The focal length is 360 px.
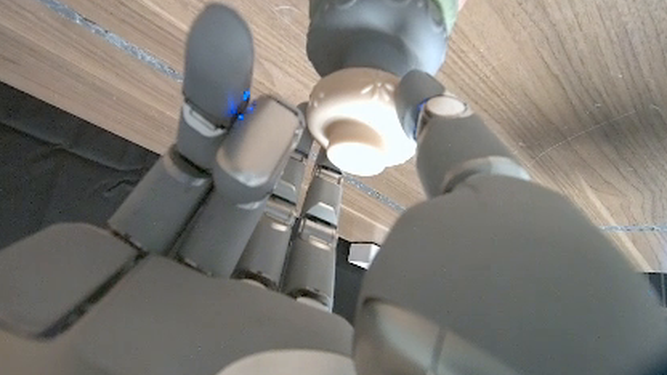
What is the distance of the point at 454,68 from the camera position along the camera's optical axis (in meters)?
0.29

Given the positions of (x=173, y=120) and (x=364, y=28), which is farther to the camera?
(x=173, y=120)

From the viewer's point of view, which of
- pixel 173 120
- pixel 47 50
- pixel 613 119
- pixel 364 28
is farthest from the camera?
pixel 173 120

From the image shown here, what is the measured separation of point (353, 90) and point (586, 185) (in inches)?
15.35

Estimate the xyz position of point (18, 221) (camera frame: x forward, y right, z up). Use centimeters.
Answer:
(41.8, -41.5, -4.2)

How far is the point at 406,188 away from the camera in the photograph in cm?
51.8

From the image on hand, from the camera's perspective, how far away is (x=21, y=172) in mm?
428

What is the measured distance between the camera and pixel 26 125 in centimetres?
44.0

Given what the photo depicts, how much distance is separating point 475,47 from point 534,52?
37 millimetres

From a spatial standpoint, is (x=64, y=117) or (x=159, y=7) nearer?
(x=159, y=7)

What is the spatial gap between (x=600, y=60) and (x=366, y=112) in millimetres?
214

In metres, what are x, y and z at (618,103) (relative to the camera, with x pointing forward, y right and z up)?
(0.298, 0.207, 0.057)

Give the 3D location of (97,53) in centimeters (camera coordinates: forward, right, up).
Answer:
(33.9, -24.3, 12.7)

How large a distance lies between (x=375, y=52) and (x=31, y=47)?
0.41 m

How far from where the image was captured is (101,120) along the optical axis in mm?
486

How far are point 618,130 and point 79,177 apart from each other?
621 mm

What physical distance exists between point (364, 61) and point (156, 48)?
0.874 ft

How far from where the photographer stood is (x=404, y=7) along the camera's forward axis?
137 millimetres

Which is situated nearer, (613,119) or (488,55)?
(488,55)

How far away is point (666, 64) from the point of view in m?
0.26

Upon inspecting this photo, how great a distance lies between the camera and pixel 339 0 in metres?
0.14

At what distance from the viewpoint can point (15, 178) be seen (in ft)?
1.39

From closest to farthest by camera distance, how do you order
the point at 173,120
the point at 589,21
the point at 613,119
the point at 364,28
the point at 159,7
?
the point at 364,28
the point at 589,21
the point at 159,7
the point at 613,119
the point at 173,120
